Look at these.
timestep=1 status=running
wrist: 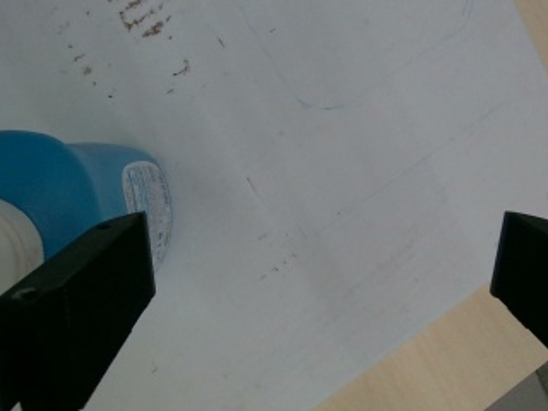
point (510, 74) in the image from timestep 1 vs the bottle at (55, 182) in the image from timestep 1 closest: The bottle at (55, 182) in the image from timestep 1.
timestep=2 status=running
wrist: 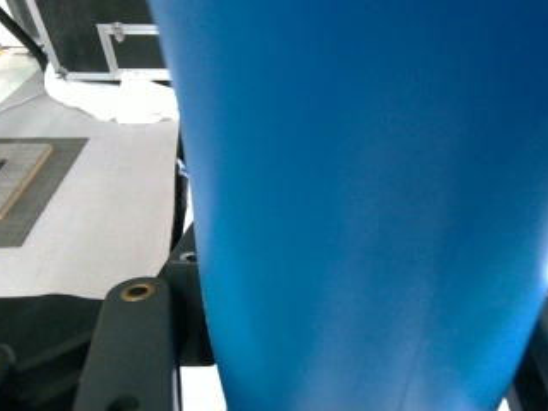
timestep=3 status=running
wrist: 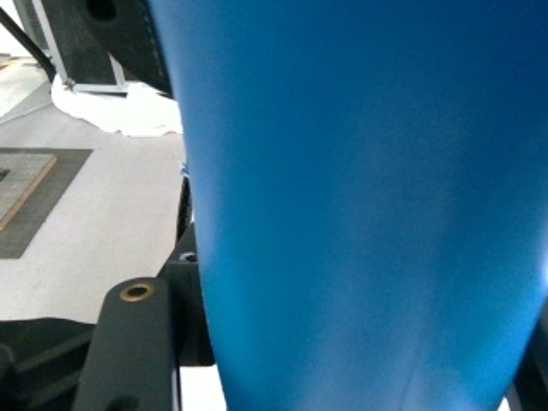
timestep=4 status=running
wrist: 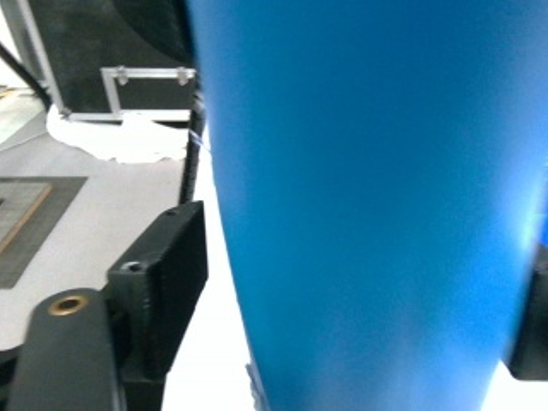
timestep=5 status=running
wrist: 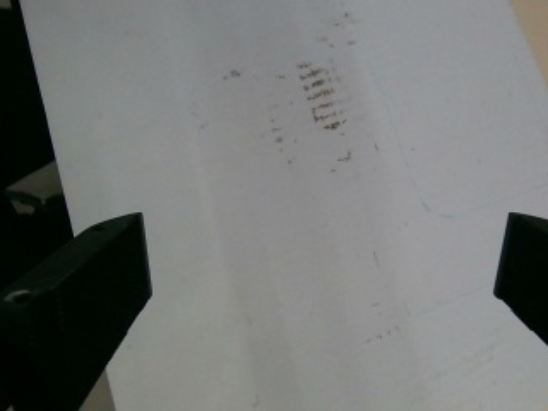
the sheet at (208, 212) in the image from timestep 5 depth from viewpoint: 0.323 m.
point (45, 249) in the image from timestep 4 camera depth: 1.226 m.
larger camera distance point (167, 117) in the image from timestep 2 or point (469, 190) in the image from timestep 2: Point (167, 117) in the image from timestep 2.
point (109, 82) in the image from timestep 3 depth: 1.669 m.
